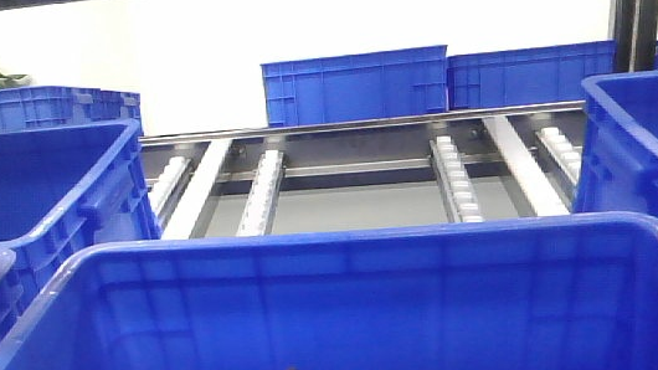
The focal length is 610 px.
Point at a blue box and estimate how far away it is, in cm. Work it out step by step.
Pixel: (394, 82)
Endpoints: (267, 96), (445, 78)
Apparent size = √((445 − 267)² + (96 − 78)²) = 179 px
True size ≈ 39.7 cm
Depth = focal length × true size ÷ apparent size = 610 × 39.7 ÷ 179 = 135.3 cm
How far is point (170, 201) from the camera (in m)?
0.98
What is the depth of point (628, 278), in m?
0.43
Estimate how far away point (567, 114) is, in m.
1.02
